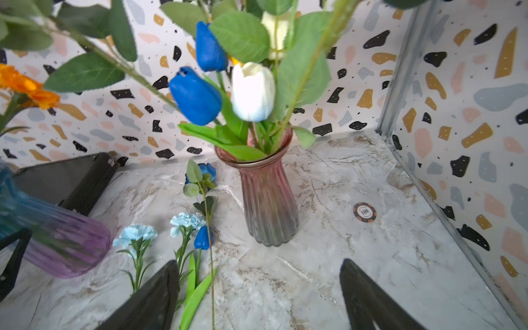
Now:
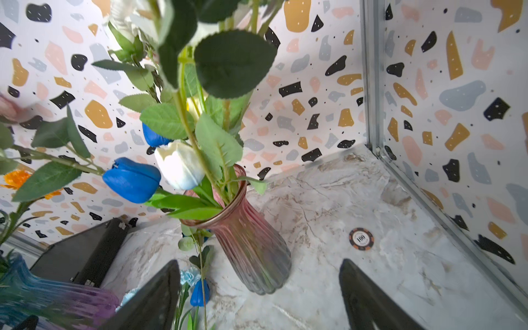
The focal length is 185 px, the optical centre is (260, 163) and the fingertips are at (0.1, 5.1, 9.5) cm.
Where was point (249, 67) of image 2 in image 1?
out of view
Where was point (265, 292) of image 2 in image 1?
[271, 244]
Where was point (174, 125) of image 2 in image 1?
[249, 45]
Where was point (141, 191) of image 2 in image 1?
[206, 111]
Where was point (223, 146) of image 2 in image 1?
[308, 81]
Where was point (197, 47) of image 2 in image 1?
out of view
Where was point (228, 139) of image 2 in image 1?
[319, 73]
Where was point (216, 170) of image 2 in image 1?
[279, 110]
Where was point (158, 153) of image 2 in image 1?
[237, 70]
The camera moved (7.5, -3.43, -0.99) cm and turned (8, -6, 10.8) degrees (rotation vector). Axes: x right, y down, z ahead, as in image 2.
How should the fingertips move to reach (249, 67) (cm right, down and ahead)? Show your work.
Same point in image 1: out of view, so can't triangulate
Estimated depth ≈ 9.3 cm
Right of the camera ≈ -0.5 cm
Down from the camera ≈ -4.5 cm
Offset = (right, down, depth) − fingertips = (-0.5, -4.5, 9.3) − (0.1, 5.1, 9.5) = (-0.6, -9.6, -0.2) cm
Is that point where the fingertips would close? no
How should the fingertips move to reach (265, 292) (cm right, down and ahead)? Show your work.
Same point in image 1: (271, 244)
Lens distortion: small
Corrected for the turn = (271, 244) rotated by (-8, 6, -10.8) degrees = (311, 273)
Disparity in x = 311 − 265 = 46 px
Pixels from centre = 311 − 260 = 51 px
Depth = (focal length × move right − pixels from centre × move ahead) / disparity = (185 × 7.5 − 51 × (-0.99)) / 46 = (1387.5 − (-50.49)) / 46 = 1437.99 / 46 = 31.3 cm
Right of the camera ≈ 0.8 cm
Down from the camera ≈ 20.3 cm
Offset = (right, down, depth) − fingertips = (0.8, 20.3, 31.3) − (0.1, 5.1, 9.5) = (0.7, 15.2, 21.8) cm
Is that point where the fingertips would close? no
